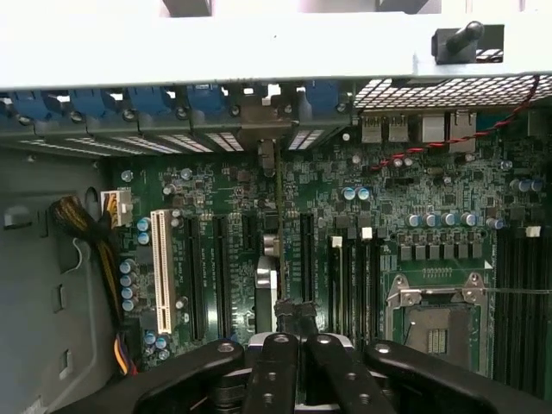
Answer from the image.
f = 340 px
> At what distance from the camera does pixel (532,174) appear? Reply in plain English.
Looking through the camera, pixel (532,174) is about 24.4 cm away.
> Is pixel (243,248) in excess of 10 cm from the lens?
Yes.
> Which of pixel (373,132) or pixel (77,224) is the shorter distance from the camera? Reply in plain English.
Comparing how far pixel (373,132) and pixel (77,224) are from the camera, the nearer is pixel (77,224).
> Pick the nearer of pixel (540,120) and pixel (287,398). Reply in plain English.
Between pixel (540,120) and pixel (287,398), the one that comes first in depth is pixel (287,398).
> Distance of pixel (540,120) relative to pixel (243,248)? Reply in plain English.
distance from pixel (243,248) to pixel (540,120) is roughly 21.3 cm
